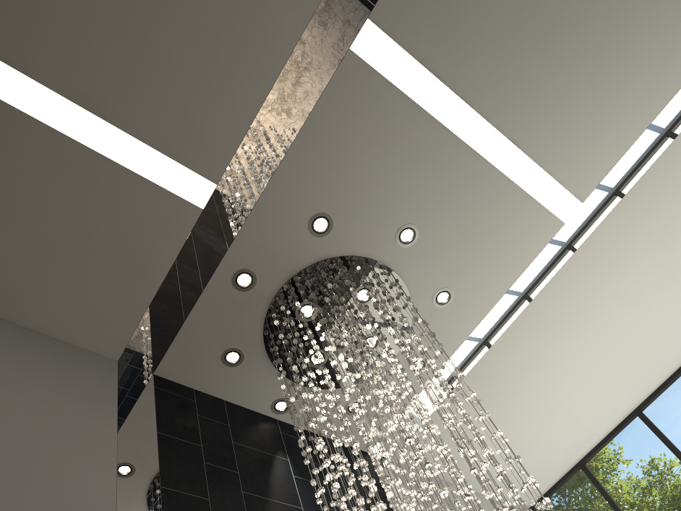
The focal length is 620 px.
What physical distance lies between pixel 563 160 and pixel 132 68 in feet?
10.4

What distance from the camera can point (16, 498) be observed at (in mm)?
3194

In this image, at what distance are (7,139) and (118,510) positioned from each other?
235cm

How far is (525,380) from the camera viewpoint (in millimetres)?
6177

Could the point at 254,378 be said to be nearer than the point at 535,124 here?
No

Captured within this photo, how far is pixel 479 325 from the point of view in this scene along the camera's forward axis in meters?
5.70

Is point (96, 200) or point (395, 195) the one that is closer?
point (96, 200)

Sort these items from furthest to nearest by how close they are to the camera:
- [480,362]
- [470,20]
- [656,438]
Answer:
1. [656,438]
2. [480,362]
3. [470,20]

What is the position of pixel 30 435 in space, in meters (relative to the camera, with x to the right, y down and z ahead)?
(-1.90, 1.07, 3.66)

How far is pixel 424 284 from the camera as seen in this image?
534cm

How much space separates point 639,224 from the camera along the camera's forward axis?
18.6 feet

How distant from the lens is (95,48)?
4.02 m

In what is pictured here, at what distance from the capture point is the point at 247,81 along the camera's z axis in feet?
14.2

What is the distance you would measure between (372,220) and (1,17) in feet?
8.49

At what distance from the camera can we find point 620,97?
16.6 feet

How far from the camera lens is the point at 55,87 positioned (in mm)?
4037

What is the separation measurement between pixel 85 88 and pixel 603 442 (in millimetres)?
6193

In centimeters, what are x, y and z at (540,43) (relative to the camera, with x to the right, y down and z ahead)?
(136, -139, 473)

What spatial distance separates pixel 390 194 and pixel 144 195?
1.76 metres

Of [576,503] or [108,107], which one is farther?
[576,503]

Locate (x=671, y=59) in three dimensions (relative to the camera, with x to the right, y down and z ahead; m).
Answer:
(2.41, -1.37, 5.05)

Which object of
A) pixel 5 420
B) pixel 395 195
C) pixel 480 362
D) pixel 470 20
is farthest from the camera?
pixel 480 362

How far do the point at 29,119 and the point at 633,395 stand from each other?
20.3 feet
